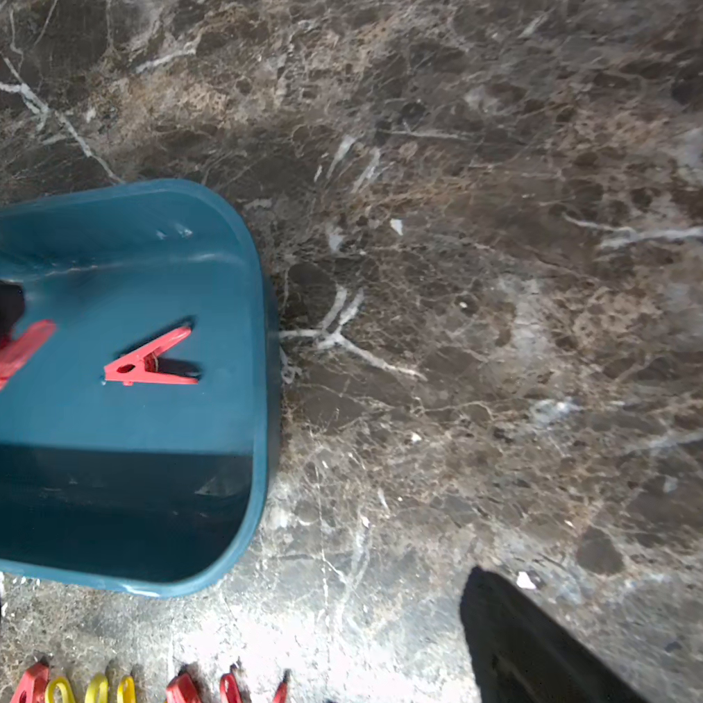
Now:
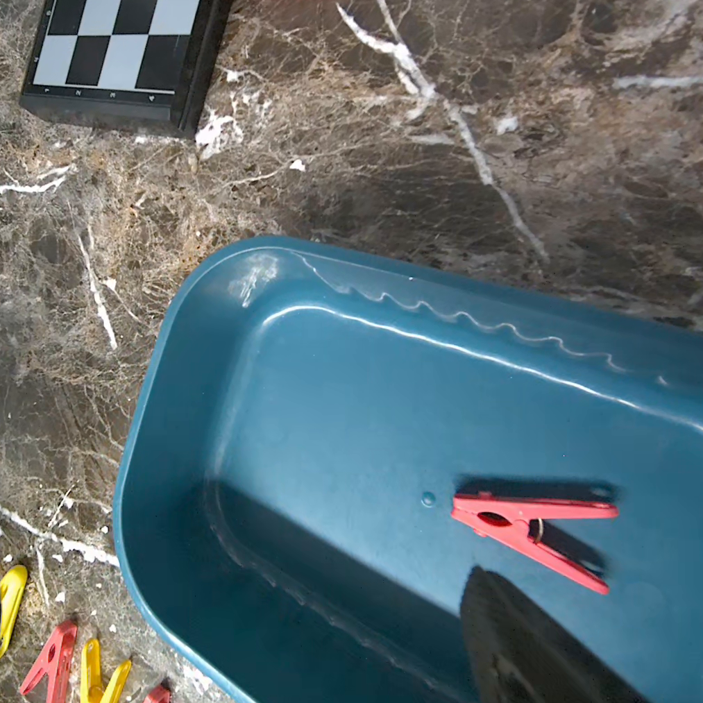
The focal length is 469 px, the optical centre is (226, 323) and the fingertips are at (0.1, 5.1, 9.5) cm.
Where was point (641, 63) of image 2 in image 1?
[146, 54]
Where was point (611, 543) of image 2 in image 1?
[196, 353]
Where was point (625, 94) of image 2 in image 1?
[143, 75]
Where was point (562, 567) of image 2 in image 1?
[173, 380]
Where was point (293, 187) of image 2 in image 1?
out of view
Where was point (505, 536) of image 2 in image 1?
[134, 375]
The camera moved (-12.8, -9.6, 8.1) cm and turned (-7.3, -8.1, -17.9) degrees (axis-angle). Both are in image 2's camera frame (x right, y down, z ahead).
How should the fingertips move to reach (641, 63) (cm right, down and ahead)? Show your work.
In image 1: (146, 54)
Lens distortion: small
Without the rotation = (146, 54) rotated by (7.3, 8.1, 17.9) degrees = (311, -33)
Disparity in x = 311 - 641 = -330 px
Pixels from centre = 311 - 226 = 85 px
Depth = (focal length * move right - pixels from centre * move ahead) / disparity = (469 * (-12.8) - 85 * 8.1) / (-330) = (-6003.2 - 688.5) / (-330) = -6691.7 / (-330) = 20.3 cm
Right of the camera: about 18.1 cm
Down from the camera: about -10.6 cm
Offset = (right, down, depth) - fingertips = (18.1, -10.6, 20.3) - (0.1, 5.1, 9.5) = (18.0, -15.7, 10.8) cm
Would closing now pinch that exact spot? no
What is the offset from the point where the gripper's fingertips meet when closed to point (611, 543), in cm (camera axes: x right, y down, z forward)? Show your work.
In image 1: (196, 353)
Lens distortion: small
Without the rotation = (196, 353) rotated by (7.3, 8.1, 17.9) degrees = (263, 294)
Disparity in x = 263 - 611 = -348 px
Pixels from centre = 263 - 226 = 37 px
Depth = (focal length * move right - pixels from centre * move ahead) / disparity = (469 * (-12.8) - 37 * 8.1) / (-348) = (-6003.2 - 299.7) / (-348) = -6302.9 / (-348) = 18.1 cm
Right of the camera: about 14.9 cm
Down from the camera: about 7.9 cm
Offset = (right, down, depth) - fingertips = (14.9, 7.9, 18.1) - (0.1, 5.1, 9.5) = (14.8, 2.8, 8.6) cm
Would closing now pinch that exact spot? no
